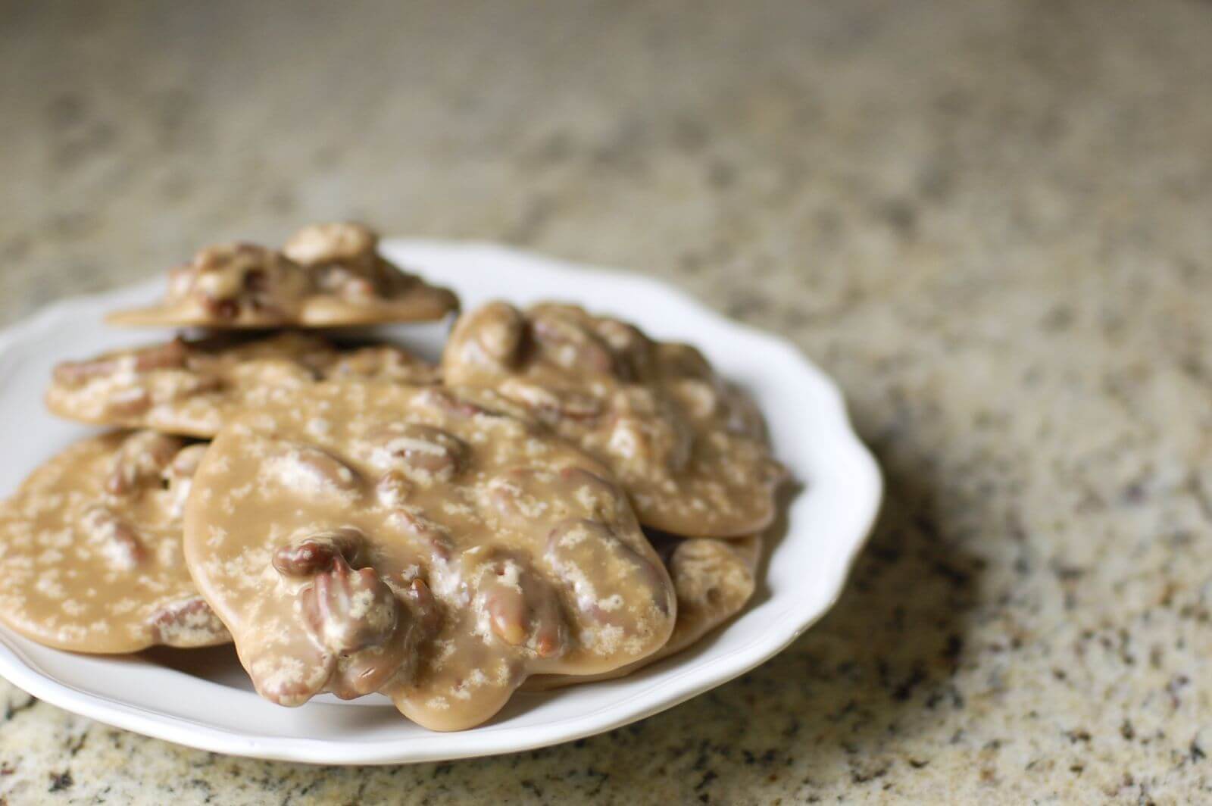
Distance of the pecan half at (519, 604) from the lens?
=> About 12.7 inches from the camera.
